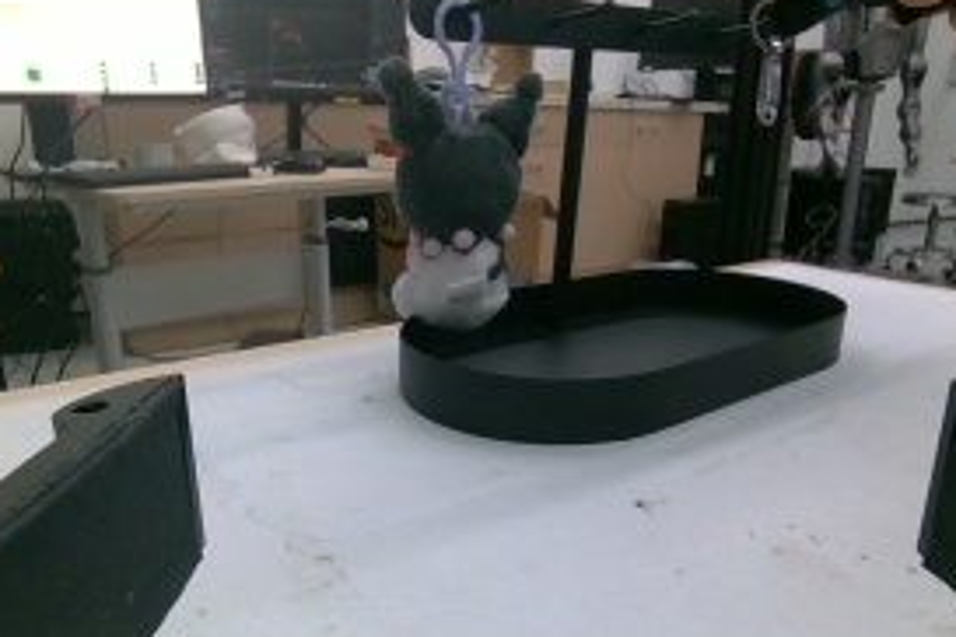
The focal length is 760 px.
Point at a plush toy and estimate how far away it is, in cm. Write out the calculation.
Location: (460, 148)
Endpoints: (435, 322), (456, 113)
Size in pixels = sqrt((456 - 435)^2 + (322 - 113)^2) = 210 px
Real size ≈ 10.3 cm
Depth = focal length * real size / size in pixels = 760 * 10.3 / 210 = 37.3 cm
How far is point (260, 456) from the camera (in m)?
0.315
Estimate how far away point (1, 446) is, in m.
0.321
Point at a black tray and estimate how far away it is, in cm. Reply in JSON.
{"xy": [614, 355], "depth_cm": 45.1}
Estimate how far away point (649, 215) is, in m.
3.495
